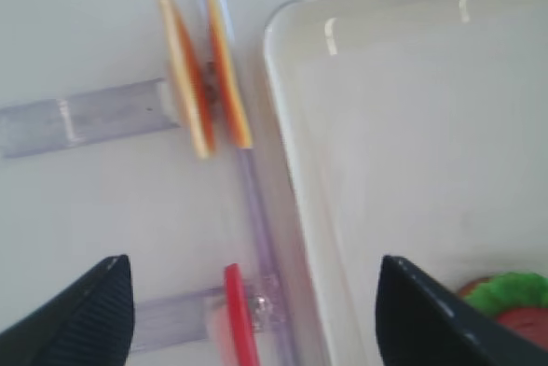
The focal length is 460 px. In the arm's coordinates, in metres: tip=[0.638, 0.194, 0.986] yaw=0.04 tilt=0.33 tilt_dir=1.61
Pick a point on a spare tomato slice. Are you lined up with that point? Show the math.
Spare tomato slice: pixel (241, 338)
Going straight down, the gripper lands at: (250, 195)
Gap right in the image ≈ -0.006 m
Gap up in the image ≈ -0.066 m
Image right, in the arm's axes = (cos(yaw), sin(yaw)) = (cos(0.04), sin(0.04)) = (0.999, 0.040)
Image up, in the arm's axes = (-sin(yaw), cos(yaw)) = (-0.040, 0.999)
Move = gap right · image right + gap up · image up = -0.006 · (0.999, 0.040) + (-0.066) · (-0.040, 0.999) = (-0.003, -0.066) m
New position = tip + move = (0.638, 0.194) + (-0.003, -0.066) = (0.635, 0.128) m
Distance to move = √((-0.003)² + (-0.066)²) = 0.066 m
Lined up (within 0.02 m)? 0.066 ≥ 0.02, so no
